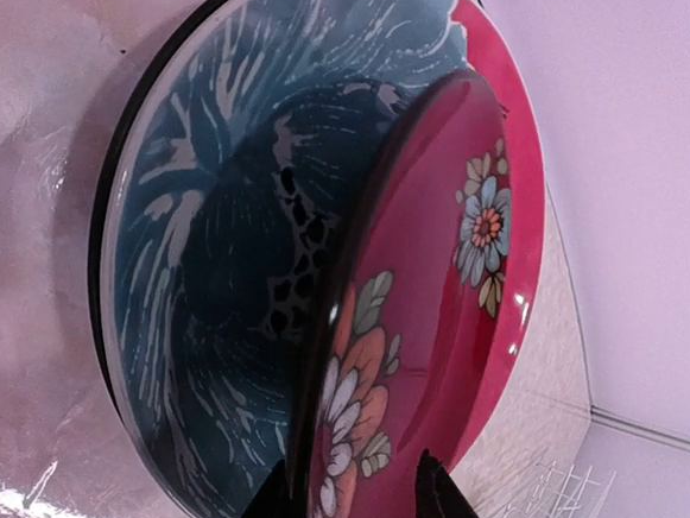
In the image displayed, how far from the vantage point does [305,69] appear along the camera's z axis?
0.103 m

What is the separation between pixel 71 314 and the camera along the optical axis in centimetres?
11.5

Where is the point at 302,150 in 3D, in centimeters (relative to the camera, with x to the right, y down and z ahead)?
(-1.2, -3.0, 11.3)

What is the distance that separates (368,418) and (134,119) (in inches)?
3.75

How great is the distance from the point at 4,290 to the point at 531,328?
40.1 centimetres

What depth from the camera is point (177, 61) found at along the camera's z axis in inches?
2.72

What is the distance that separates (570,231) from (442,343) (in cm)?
36.3

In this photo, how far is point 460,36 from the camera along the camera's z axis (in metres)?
0.141

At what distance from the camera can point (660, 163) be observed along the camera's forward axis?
28.1 centimetres

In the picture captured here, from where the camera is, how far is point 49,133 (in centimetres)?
10.1

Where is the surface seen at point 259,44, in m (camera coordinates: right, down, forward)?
(-0.020, -0.049, 0.087)

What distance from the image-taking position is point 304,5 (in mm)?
91

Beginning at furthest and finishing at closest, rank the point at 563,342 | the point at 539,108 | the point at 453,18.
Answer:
1. the point at 563,342
2. the point at 539,108
3. the point at 453,18

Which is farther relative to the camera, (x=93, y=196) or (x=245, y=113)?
(x=93, y=196)

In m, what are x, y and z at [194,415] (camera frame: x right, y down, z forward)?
(-0.037, 0.038, 0.093)

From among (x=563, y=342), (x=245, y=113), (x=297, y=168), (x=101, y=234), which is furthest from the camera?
(x=563, y=342)

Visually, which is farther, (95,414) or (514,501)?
(514,501)

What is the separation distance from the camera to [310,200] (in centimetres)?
11.9

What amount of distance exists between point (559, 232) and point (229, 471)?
42.2 centimetres

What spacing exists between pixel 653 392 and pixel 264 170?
0.832m

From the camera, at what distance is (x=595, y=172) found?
342mm

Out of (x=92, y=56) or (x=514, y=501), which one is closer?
(x=92, y=56)

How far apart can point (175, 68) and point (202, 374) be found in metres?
0.070
